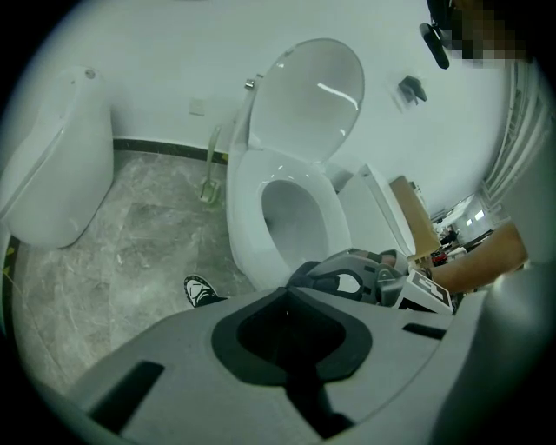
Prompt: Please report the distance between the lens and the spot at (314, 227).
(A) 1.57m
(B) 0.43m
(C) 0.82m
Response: (B) 0.43m

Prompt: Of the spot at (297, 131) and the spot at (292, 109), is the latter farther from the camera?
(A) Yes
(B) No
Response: (B) No

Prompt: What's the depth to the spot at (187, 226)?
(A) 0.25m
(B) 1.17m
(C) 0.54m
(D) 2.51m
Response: (C) 0.54m

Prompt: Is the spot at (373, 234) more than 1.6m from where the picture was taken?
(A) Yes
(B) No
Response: (B) No

